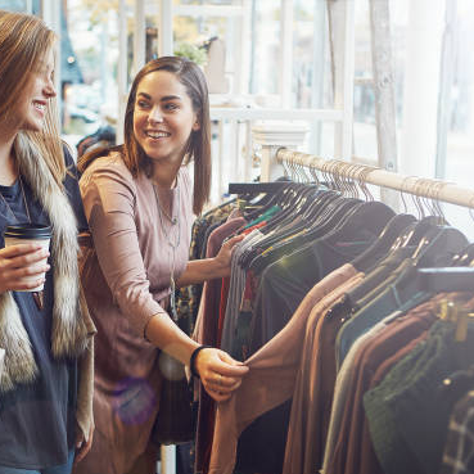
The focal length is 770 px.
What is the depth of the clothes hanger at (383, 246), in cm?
146.1
